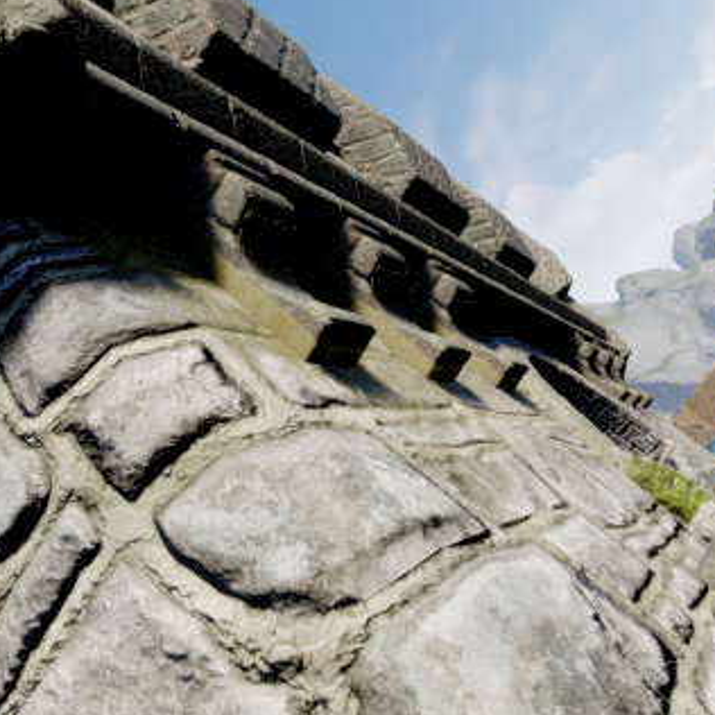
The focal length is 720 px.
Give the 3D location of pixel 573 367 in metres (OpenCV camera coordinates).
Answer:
(2.40, 0.14, 7.92)

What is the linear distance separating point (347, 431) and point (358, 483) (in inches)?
11.0

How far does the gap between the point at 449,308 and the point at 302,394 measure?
2377 millimetres

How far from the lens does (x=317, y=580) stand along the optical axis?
1593mm

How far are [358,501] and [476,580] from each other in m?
0.35

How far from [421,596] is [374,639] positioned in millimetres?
170

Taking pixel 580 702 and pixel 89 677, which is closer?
pixel 580 702

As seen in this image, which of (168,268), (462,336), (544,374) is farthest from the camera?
(544,374)

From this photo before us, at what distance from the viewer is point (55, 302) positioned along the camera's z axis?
6.85 feet

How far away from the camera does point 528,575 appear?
1.94 m

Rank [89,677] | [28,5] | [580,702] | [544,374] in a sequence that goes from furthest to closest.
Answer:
[544,374], [28,5], [89,677], [580,702]

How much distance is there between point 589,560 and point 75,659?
1615 mm

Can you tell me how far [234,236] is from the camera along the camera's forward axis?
266cm

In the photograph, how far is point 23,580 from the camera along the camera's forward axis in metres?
1.91

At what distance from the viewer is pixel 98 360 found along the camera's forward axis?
1973 millimetres

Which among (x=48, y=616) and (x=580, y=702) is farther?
(x=48, y=616)

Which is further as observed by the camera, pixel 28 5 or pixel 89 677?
pixel 28 5

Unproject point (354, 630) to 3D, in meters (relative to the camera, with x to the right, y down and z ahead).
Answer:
(-0.01, 0.60, 1.53)

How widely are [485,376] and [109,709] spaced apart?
2943mm

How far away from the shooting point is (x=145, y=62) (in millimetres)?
2818

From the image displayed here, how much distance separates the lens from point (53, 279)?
7.02 ft

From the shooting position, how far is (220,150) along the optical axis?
9.27 ft

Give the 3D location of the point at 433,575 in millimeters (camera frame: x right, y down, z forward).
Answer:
(184, 526, 1687)
